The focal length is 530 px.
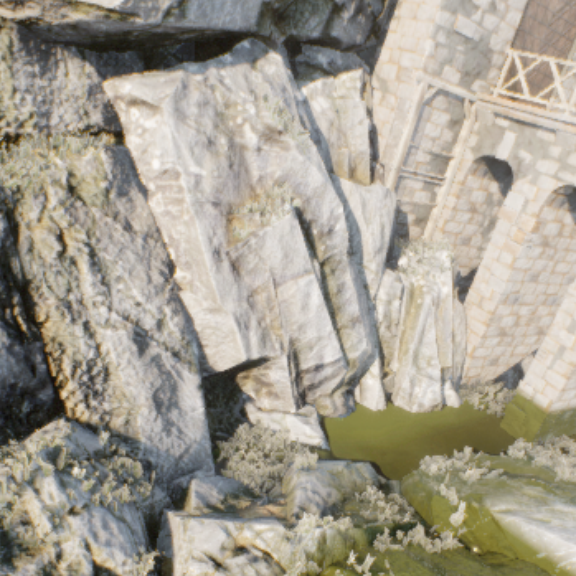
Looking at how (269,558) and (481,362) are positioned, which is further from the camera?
(481,362)

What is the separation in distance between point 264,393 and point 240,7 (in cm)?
831

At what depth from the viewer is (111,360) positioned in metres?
10.2

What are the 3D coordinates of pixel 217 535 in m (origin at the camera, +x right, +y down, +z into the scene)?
(-1.15, 4.07, 8.27)

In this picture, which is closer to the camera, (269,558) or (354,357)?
(269,558)

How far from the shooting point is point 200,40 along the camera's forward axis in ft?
41.4

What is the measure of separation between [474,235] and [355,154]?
557 cm

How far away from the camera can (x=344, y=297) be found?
1350cm

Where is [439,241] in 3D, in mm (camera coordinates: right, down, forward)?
(4924, -1391, 16940)

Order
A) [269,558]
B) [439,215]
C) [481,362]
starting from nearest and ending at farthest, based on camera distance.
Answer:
1. [269,558]
2. [481,362]
3. [439,215]

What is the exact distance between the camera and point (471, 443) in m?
13.8

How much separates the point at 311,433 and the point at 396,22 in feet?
38.5

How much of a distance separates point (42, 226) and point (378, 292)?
8.64m

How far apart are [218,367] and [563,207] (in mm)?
10636

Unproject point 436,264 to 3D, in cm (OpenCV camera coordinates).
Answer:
(461, -63, 1613)

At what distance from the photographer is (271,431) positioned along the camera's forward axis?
12.3m

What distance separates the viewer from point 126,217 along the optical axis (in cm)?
1126

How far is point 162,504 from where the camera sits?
30.6 feet

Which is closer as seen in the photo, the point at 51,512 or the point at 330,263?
the point at 51,512

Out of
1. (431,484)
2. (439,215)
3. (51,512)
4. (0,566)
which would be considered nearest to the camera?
(0,566)

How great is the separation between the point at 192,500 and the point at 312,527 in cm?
240

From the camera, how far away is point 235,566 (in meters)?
7.87

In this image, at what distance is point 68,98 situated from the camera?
36.6ft
